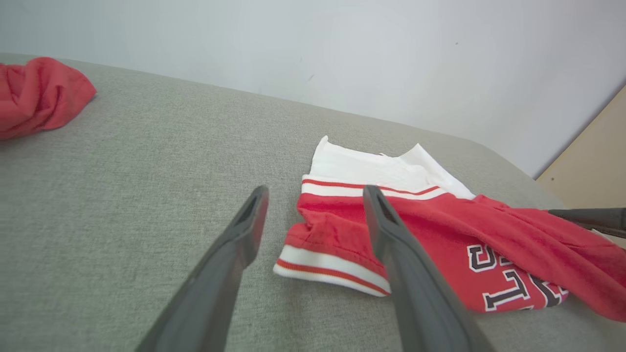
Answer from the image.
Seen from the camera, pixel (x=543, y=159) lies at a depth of 101 cm.
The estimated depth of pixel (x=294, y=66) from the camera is 58 cm.
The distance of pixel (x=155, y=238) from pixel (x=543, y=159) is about 143 cm.
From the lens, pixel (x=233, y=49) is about 52 cm away.
